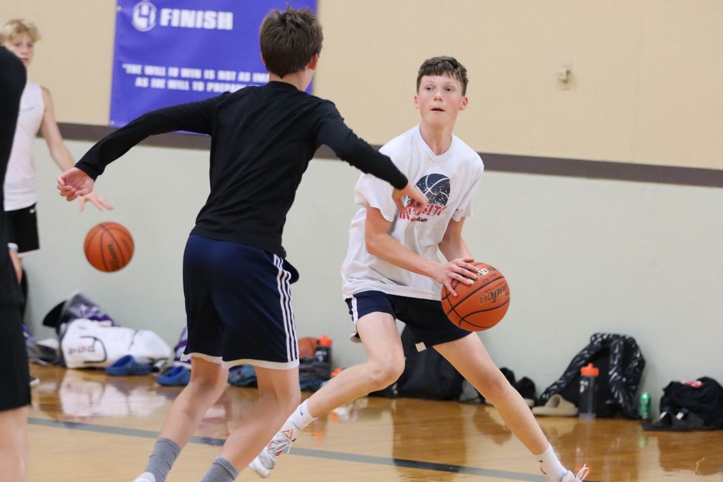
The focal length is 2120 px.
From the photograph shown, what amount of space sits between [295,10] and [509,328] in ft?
29.1

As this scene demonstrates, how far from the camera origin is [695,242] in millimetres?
14944

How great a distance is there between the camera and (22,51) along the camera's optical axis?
1260 centimetres

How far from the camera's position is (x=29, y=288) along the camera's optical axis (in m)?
17.7

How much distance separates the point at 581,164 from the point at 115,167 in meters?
4.07

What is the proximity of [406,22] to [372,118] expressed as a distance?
77 cm

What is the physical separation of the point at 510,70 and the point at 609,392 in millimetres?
2586

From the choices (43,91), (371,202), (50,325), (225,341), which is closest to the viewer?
(225,341)

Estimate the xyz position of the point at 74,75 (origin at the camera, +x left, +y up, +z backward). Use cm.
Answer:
(237, 136, -1750)

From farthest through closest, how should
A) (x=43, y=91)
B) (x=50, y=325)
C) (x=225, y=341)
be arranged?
(x=50, y=325) > (x=43, y=91) > (x=225, y=341)

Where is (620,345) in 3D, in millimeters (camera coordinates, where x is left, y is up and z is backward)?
(-1808, -731, -14782)

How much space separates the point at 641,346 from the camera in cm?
1509

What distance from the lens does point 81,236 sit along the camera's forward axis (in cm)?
1760

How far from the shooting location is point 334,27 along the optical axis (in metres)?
16.4

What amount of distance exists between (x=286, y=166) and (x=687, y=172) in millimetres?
8570

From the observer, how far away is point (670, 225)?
15.0m

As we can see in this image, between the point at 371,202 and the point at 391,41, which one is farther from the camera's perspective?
the point at 391,41

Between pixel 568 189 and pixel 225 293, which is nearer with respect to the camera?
pixel 225 293

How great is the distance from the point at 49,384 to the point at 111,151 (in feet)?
25.6

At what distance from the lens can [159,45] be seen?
16.9m

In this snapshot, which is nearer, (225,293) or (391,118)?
(225,293)

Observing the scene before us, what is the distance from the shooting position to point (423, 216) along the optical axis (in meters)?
8.92

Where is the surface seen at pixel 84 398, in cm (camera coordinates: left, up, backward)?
(177, -100, -1354)
